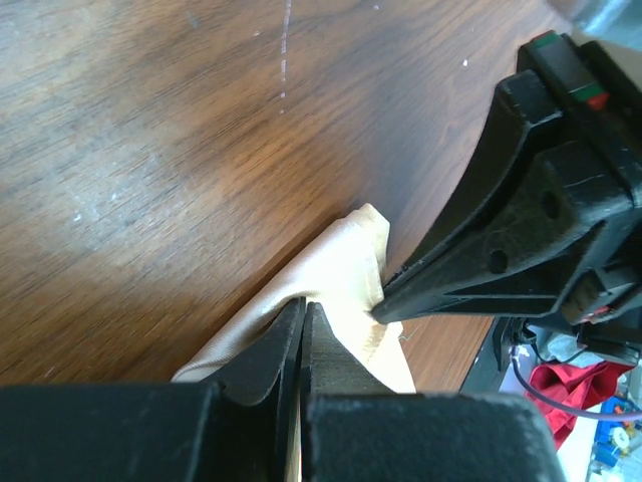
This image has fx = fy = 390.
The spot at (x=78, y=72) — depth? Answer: approximately 0.085 metres
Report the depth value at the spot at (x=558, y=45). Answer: approximately 0.113 metres
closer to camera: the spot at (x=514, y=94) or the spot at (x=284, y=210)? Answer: the spot at (x=514, y=94)
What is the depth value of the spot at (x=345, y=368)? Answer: approximately 0.084 metres
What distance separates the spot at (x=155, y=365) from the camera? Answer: approximately 0.114 metres
